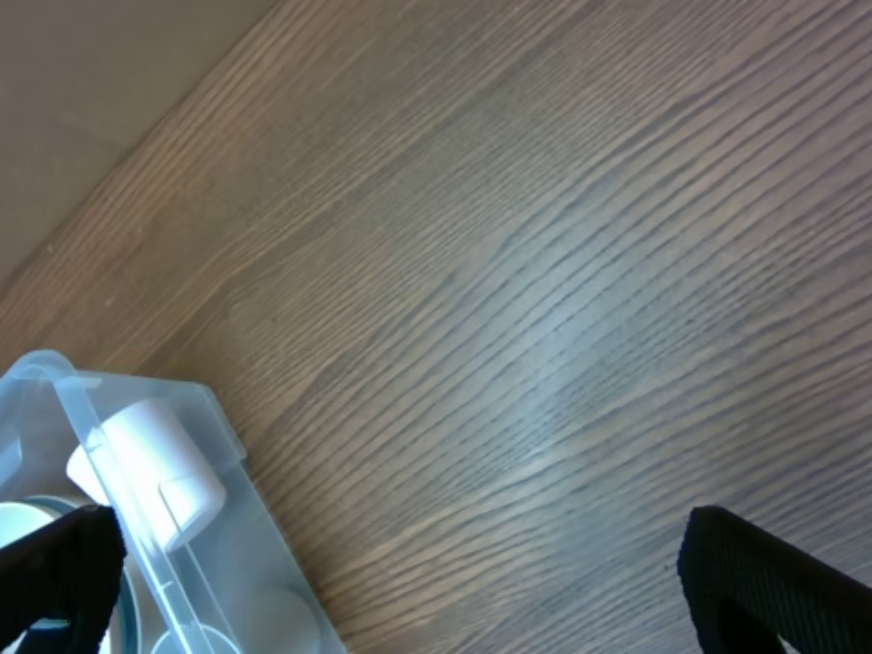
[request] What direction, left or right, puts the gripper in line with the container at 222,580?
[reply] left
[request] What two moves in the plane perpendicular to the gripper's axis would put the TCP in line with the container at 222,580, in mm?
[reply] left 103 millimeters, down 215 millimeters
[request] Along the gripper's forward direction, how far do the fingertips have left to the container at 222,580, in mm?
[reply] 185 millimeters
